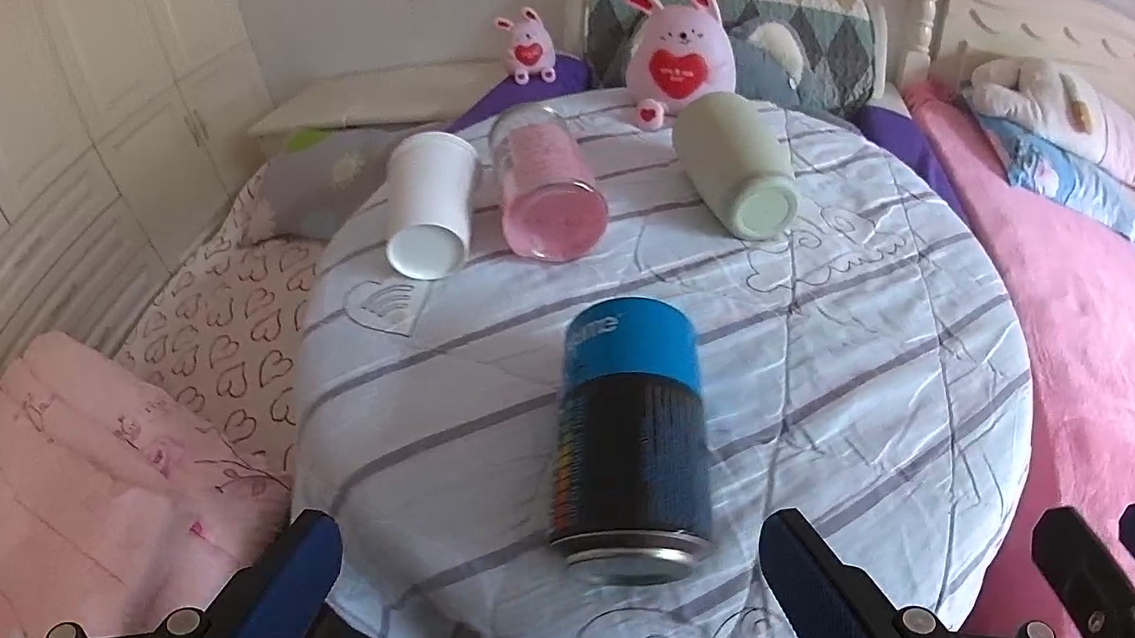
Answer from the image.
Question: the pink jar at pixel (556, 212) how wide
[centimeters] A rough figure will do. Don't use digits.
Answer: six centimetres

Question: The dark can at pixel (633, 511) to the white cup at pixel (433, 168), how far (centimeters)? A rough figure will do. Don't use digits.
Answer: twenty-seven centimetres

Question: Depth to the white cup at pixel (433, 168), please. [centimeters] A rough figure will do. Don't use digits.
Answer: thirty-two centimetres

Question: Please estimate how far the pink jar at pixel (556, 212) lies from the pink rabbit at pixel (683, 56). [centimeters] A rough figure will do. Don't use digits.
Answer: twenty-six centimetres

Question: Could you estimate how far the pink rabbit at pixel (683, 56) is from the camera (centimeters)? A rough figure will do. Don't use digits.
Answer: forty-one centimetres

